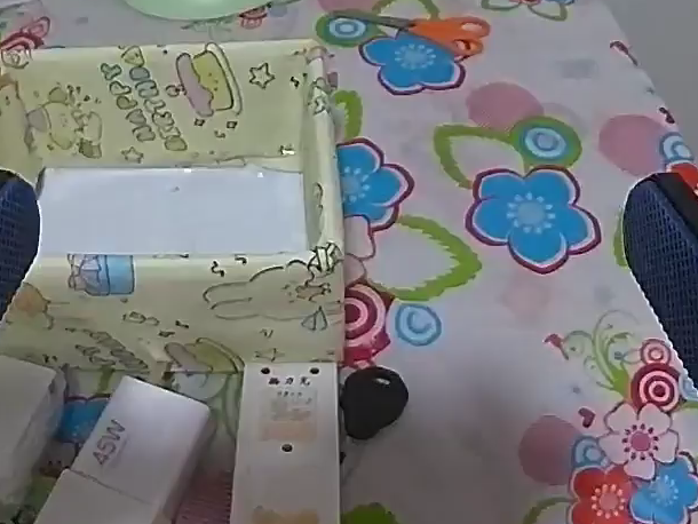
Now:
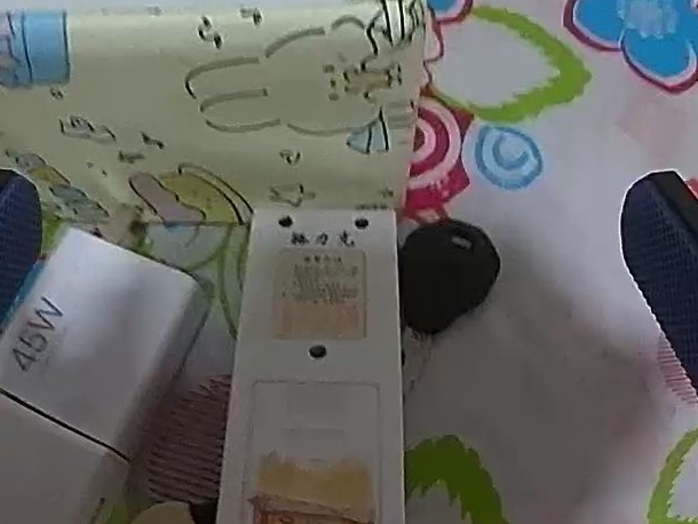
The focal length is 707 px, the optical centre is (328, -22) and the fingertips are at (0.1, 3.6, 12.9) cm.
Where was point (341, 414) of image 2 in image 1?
[301, 483]
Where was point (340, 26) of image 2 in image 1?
[291, 265]
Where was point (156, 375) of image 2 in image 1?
[185, 467]
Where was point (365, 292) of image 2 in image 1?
[316, 413]
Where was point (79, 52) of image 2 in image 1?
[140, 279]
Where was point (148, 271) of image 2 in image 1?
[178, 402]
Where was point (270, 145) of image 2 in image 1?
[254, 327]
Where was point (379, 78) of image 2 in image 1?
[317, 290]
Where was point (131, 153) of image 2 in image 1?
[166, 332]
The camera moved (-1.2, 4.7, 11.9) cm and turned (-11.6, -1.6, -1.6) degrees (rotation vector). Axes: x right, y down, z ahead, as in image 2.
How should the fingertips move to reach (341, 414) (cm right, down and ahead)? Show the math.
Same point in image 1: (301, 483)
Lens distortion: too large to triangulate
Depth ≈ 15.0 cm
Right of the camera ≈ 0.3 cm
Down from the camera ≈ 10.7 cm
From the fingertips = (right, down, depth) - fingertips = (0.3, 10.7, 15.0) - (0.1, 3.6, 12.9) = (0.2, 7.1, 2.1) cm
Between the fingers? no
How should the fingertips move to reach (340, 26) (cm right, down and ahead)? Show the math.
Same point in image 1: (291, 265)
Lens distortion: too large to triangulate
Depth ≈ 15.9 cm
Right of the camera = (x - centre x) · depth / focal length = (340 - 328) · 15.9 / 707 = 0.3 cm
Down from the camera = (y - centre y) · depth / focal length = (26 - (-22)) · 15.9 / 707 = 1.1 cm
From the fingertips = (right, down, depth) - fingertips = (0.3, 1.1, 15.9) - (0.1, 3.6, 12.9) = (0.2, -2.5, 3.0) cm
Between the fingers? no
